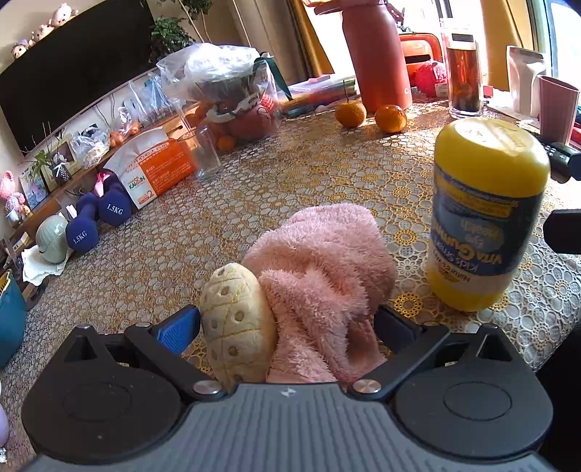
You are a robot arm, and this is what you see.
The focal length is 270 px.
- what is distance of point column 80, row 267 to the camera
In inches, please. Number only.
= 13.6
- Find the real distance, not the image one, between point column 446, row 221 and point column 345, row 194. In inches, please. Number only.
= 6.7
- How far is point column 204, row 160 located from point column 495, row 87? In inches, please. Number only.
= 37.6
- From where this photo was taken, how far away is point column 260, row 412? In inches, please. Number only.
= 2.0
